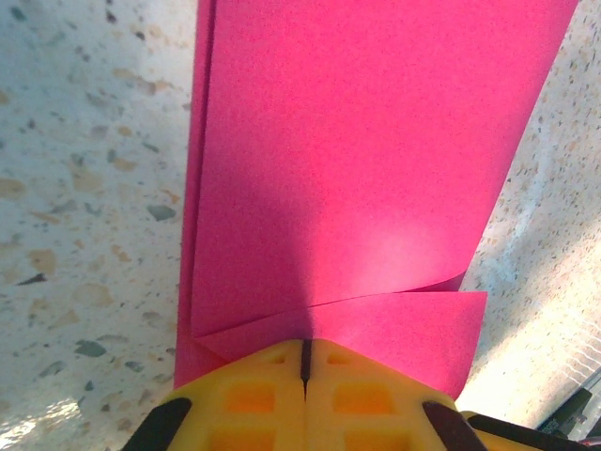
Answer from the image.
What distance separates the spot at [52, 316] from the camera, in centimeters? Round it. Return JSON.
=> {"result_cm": 6}
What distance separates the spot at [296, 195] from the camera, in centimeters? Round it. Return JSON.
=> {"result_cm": 7}
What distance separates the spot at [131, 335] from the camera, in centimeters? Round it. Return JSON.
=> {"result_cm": 6}
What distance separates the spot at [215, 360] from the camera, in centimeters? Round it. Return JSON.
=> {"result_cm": 8}
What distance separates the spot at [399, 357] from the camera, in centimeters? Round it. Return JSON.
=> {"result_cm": 12}
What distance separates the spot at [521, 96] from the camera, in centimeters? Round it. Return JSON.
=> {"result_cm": 10}
